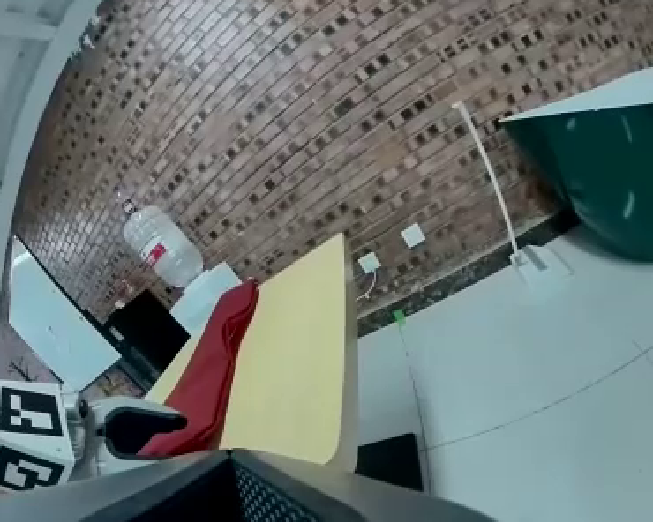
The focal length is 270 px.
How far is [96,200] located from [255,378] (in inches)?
70.80

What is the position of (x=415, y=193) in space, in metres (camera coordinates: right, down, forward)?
(0.425, -0.322, 1.333)

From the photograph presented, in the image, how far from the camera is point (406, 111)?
47.62 inches

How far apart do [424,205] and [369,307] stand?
605 mm

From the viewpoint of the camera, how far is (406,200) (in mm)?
1347

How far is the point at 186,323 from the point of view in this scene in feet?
3.931

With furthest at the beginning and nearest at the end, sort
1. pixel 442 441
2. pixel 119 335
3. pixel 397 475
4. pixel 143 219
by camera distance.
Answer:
1. pixel 119 335
2. pixel 143 219
3. pixel 442 441
4. pixel 397 475

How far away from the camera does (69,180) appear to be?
1.281 metres

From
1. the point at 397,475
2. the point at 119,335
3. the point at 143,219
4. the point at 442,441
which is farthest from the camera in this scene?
the point at 119,335

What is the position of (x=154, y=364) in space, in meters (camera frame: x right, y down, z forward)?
(-1.010, 0.604, 1.282)

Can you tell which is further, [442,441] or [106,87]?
[106,87]

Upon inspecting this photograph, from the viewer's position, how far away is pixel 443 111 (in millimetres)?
1201

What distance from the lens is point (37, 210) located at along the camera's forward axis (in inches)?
52.81

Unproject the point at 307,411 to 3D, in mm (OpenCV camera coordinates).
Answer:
(-11, 146, 238)

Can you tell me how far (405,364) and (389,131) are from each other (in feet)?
3.441

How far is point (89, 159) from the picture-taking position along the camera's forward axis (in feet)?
4.085

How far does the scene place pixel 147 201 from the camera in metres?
1.357

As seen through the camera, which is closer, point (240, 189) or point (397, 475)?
point (397, 475)

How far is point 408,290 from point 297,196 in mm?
761

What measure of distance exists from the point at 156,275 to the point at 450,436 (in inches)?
71.32

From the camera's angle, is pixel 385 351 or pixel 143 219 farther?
pixel 385 351

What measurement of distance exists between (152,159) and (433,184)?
143.8cm

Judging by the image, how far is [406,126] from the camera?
123.1 centimetres
